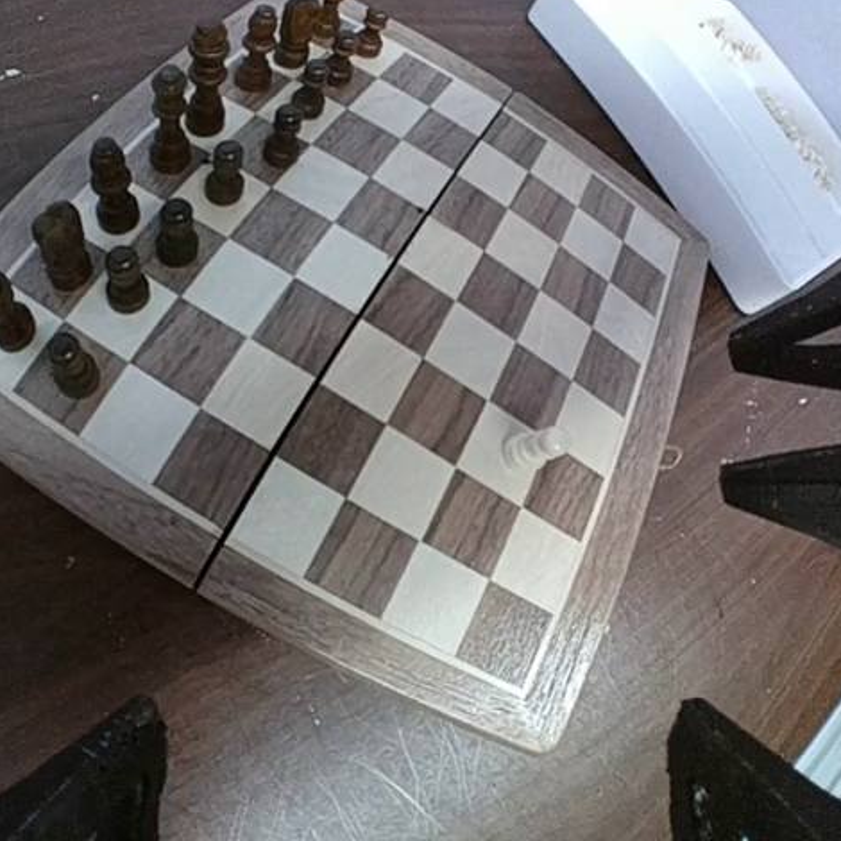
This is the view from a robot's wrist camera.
> From the wrist camera, does the board at (612, 582) show up left or right of the gripper?
right
> What's the spacing between the jaw tips and the pawn at (532, 451)?
approx. 5.3in
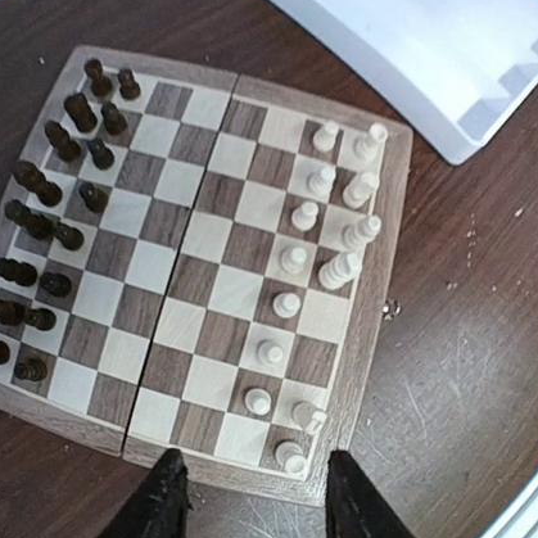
> From the wrist camera, does the board at (204, 235) show up left or right of the gripper?
left
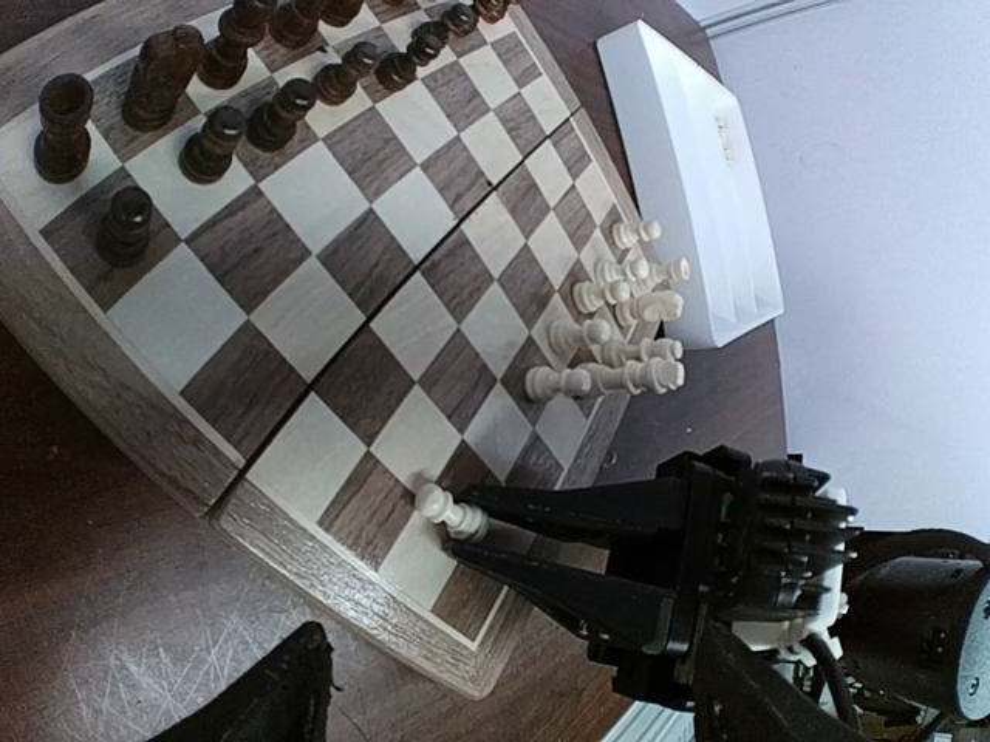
> From the wrist camera, does the dark figures at (232, 78) show up left or right of the gripper?
left
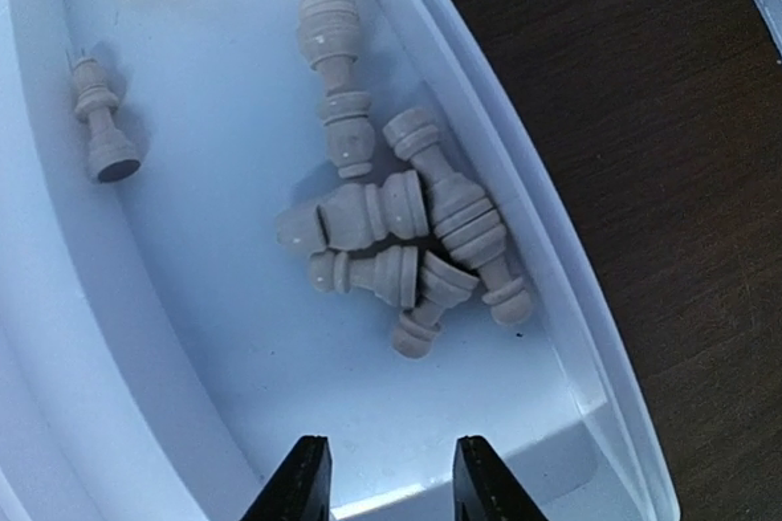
> From the wrist camera, does the white tray at (33, 342) show up left or right of the gripper?
left
